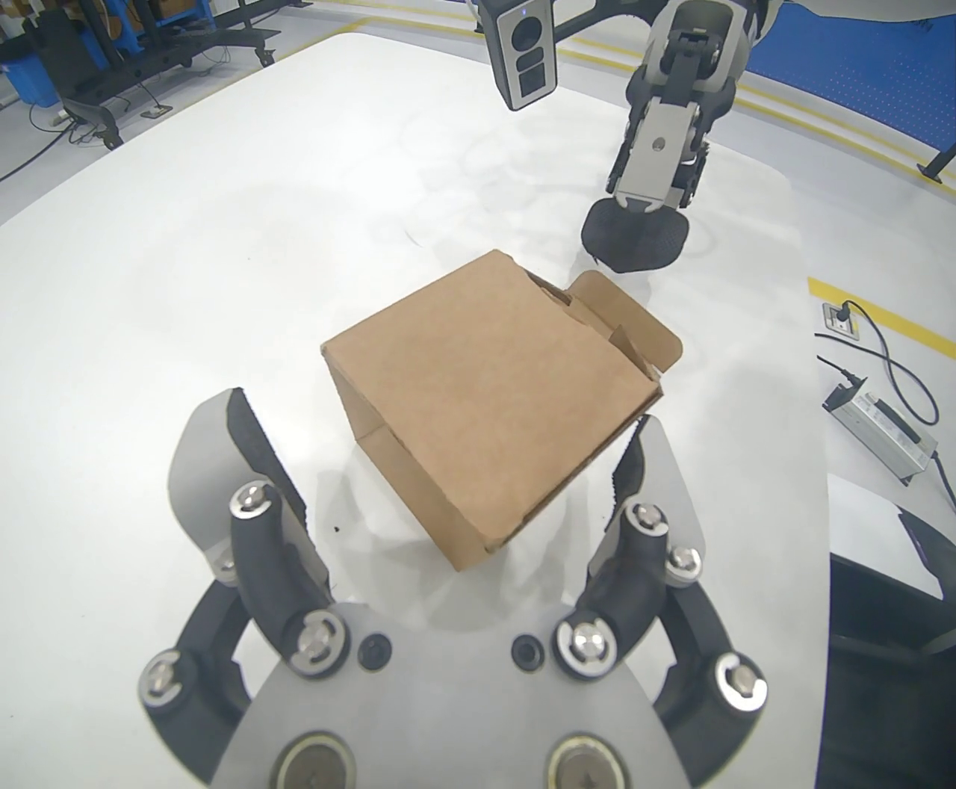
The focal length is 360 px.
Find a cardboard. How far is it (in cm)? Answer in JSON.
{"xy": [486, 387], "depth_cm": 10.6}
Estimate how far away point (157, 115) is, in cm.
155.3
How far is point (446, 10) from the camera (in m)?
2.289
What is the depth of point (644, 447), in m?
0.103
